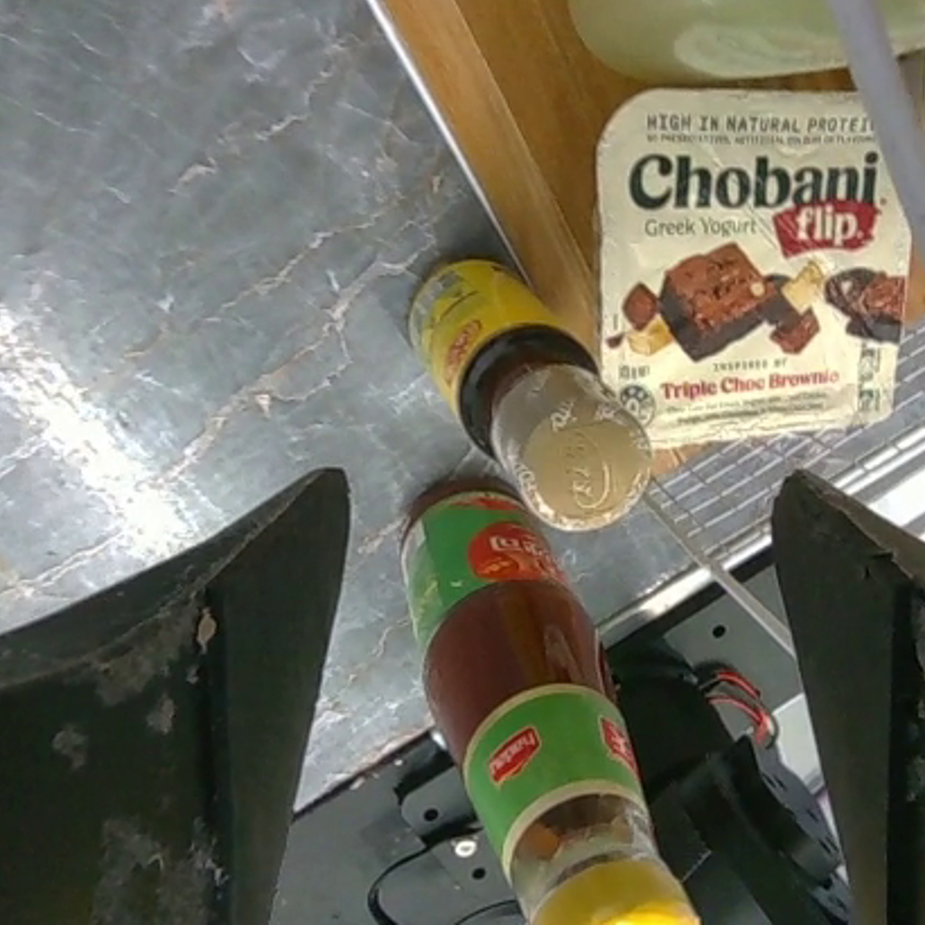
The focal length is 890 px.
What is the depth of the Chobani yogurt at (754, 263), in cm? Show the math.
Real span ~ 10.9 cm
Opposite edges: (754, 91), (754, 436)
Span in pixels = 436 - 91 = 345 px
Depth = focal length * real span / span in pixels = 890 * 10.9 / 345 = 28.1 cm
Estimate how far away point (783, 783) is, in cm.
28.6
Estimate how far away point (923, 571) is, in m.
0.10
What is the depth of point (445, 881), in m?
0.37
